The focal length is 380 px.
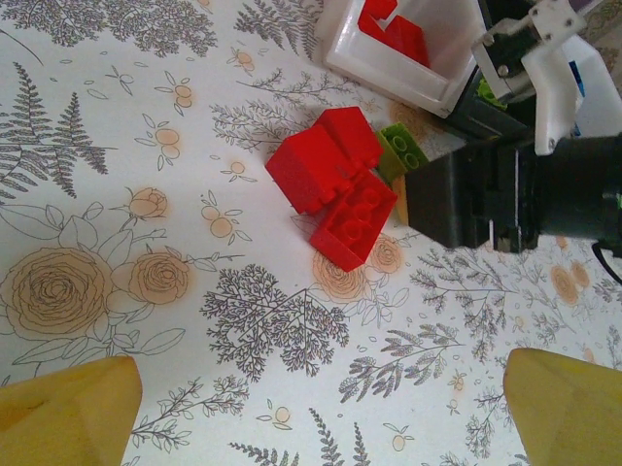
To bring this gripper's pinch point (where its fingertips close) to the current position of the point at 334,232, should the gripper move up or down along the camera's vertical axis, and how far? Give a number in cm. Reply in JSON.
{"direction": "up", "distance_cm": 3.5}

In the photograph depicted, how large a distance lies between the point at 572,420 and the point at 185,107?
0.232 m

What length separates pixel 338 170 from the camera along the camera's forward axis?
22.7cm

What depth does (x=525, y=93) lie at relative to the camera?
213 mm

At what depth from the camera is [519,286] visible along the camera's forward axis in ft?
1.071

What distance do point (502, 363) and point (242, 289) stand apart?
0.205m

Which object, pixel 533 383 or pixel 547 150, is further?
pixel 547 150

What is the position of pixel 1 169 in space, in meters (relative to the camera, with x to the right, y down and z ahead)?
(-0.140, -0.029, 0.168)

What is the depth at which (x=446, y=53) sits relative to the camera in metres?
0.331

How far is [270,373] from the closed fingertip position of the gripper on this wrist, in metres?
0.107

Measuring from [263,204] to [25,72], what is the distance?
138 millimetres

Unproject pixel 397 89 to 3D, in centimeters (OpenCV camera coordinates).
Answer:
(6.6, -11.4, 29.9)

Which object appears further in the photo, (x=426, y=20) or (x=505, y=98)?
(x=426, y=20)

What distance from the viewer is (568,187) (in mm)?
192

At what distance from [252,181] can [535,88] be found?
0.169 m

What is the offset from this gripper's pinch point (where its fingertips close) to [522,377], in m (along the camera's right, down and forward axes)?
(0.046, -0.001, -0.007)

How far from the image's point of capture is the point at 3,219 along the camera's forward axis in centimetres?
16.0

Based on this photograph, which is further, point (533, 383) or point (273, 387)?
point (273, 387)

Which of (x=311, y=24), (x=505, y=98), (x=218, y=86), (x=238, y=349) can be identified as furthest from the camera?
(x=311, y=24)

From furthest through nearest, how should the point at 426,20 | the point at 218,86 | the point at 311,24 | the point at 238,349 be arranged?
the point at 426,20 > the point at 311,24 > the point at 218,86 > the point at 238,349

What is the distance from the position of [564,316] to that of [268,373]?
29.4cm

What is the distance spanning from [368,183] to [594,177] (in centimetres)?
12.2

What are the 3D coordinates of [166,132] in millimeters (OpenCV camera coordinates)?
(-85, -58, 216)

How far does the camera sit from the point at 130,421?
0.301ft

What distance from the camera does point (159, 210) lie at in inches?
7.72

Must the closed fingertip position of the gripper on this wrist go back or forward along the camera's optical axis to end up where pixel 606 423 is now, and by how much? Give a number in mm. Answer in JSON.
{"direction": "back", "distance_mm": 31}

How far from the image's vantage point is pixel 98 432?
79mm
